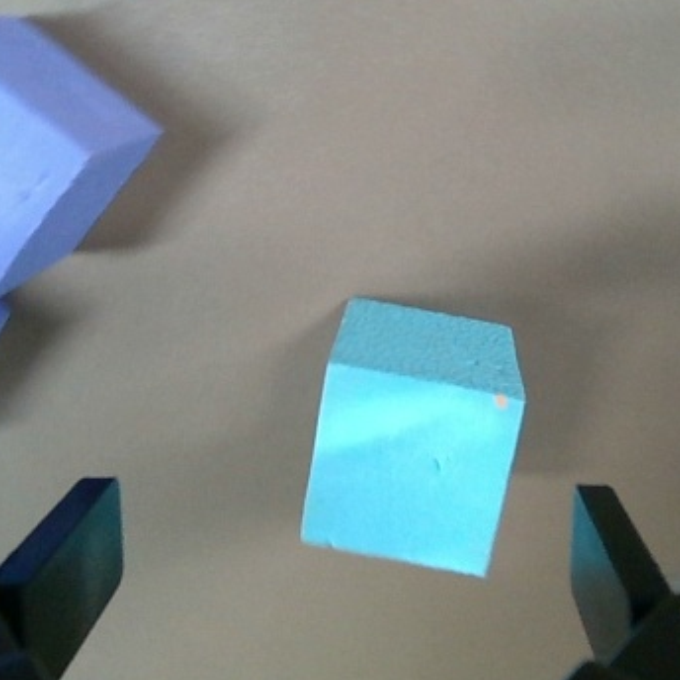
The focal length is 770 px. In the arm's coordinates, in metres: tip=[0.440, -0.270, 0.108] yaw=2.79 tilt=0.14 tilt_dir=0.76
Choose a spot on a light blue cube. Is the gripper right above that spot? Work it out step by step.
Light blue cube: at (412, 439)
Where the gripper would land: (372, 404)
Offset right in the image: about 0.011 m
Offset up in the image: about -0.011 m
Image right, in the arm's axes = (cos(yaw), sin(yaw)) = (cos(2.79), sin(2.79)) = (-0.939, 0.344)
Image up, in the arm's axes = (-sin(yaw), cos(yaw)) = (-0.344, -0.939)
Move = offset right * image right + offset up * image up = 0.011 * (-0.939, 0.344) + (-0.011) * (-0.344, -0.939) = (-0.007, 0.014) m
Goal = tip + move = (0.440, -0.270) + (-0.007, 0.014) = (0.433, -0.256) m
Length of the move = sqrt((-0.007)^2 + 0.014^2) = 0.016 m
Lined up (within 0.02 m)? 0.016 < 0.02, so yes
